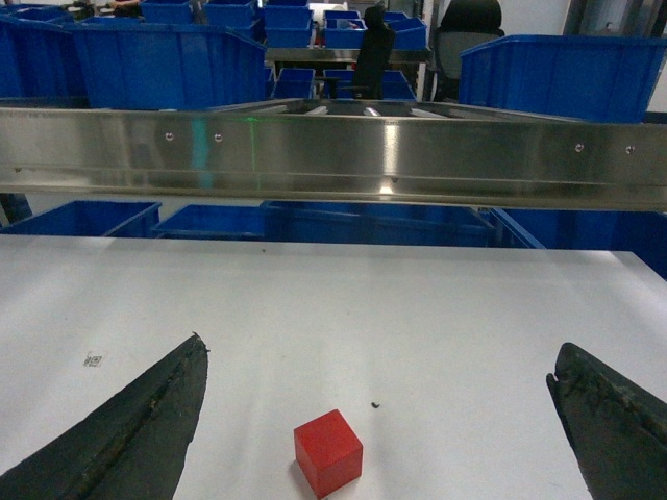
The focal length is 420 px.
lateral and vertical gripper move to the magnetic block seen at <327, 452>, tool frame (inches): left 1, down 7
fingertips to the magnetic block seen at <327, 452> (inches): 8
